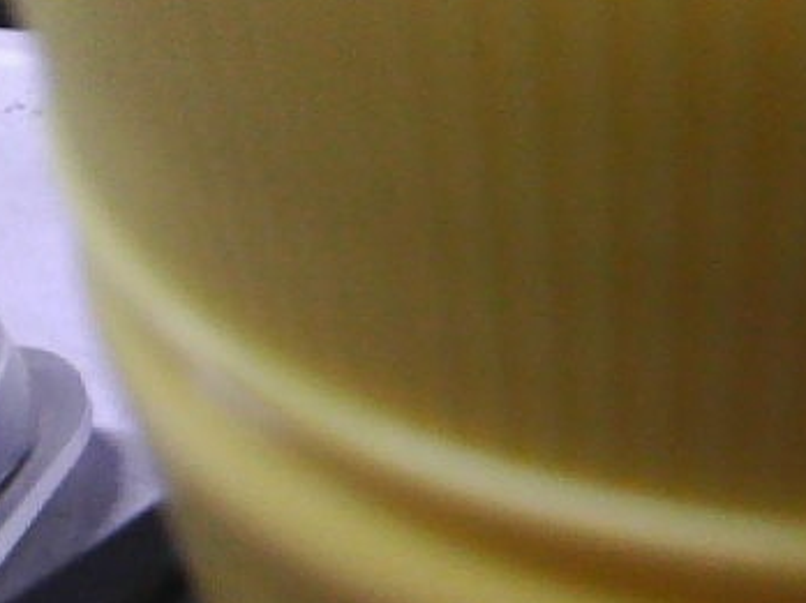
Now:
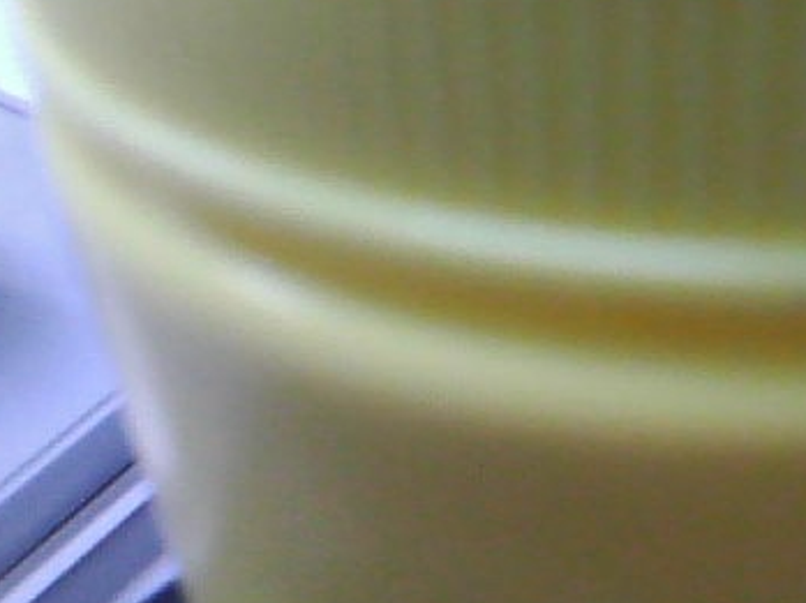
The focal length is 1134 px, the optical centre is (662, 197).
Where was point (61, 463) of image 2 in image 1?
out of view
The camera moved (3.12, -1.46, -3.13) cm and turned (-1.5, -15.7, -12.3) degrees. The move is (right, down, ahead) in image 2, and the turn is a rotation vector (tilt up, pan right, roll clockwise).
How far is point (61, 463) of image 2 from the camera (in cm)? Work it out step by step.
In image 1: out of view, so can't triangulate
Estimated depth ≈ 20.5 cm
